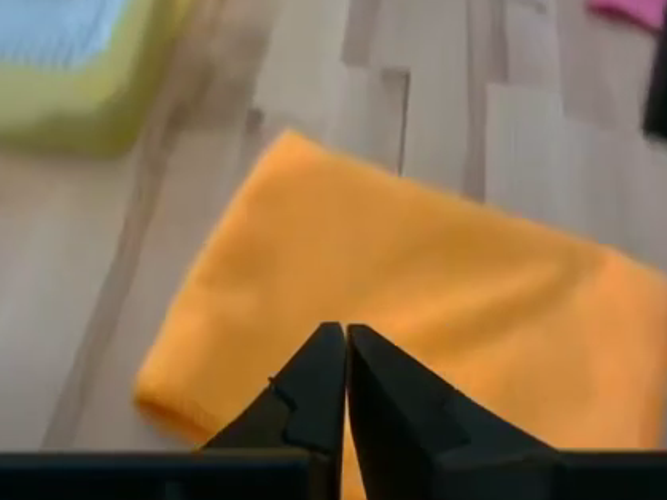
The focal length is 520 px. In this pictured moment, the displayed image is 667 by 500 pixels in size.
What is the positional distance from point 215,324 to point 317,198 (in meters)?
0.076

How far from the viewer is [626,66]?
0.318m

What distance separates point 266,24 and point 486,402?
0.252 meters

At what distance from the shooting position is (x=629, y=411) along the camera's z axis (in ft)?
0.692

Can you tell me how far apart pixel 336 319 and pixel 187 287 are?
63 millimetres

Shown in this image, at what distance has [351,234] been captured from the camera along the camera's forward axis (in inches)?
9.21

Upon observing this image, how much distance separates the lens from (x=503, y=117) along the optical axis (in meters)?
0.294

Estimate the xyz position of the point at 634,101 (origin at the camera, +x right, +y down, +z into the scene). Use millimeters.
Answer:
(171, -85, 305)

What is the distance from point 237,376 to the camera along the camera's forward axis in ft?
0.632

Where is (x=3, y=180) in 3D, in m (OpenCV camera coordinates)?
(-0.171, -0.036, 0.255)

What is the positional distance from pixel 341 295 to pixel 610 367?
11.5 cm

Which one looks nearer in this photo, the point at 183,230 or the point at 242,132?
the point at 183,230

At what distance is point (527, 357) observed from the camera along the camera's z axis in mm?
218

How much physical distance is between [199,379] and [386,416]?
0.423 ft

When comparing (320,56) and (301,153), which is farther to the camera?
(320,56)

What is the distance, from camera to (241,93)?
0.292 metres

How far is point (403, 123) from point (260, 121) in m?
0.079

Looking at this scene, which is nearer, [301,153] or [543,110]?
[301,153]

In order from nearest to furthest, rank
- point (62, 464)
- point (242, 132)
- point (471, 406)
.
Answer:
point (62, 464) < point (471, 406) < point (242, 132)

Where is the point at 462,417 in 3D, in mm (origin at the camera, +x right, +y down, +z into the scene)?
(16, 21, 66)

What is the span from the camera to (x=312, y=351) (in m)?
0.090

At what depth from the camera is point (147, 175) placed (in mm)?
261

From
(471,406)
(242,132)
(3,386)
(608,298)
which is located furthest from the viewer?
(242,132)
